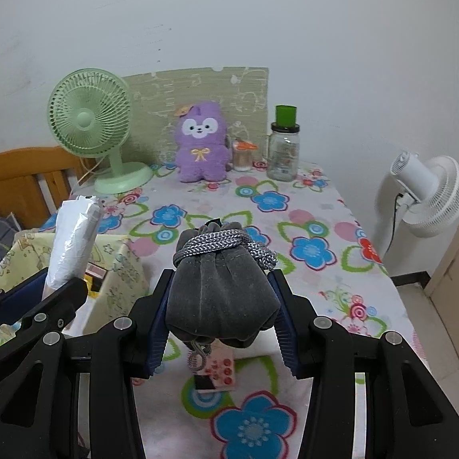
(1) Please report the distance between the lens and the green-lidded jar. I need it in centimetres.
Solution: 55.0 centimetres
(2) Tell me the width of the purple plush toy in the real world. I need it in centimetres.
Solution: 12.3 centimetres
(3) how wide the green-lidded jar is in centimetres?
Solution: 7.6 centimetres
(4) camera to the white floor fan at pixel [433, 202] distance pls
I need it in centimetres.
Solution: 53.1 centimetres
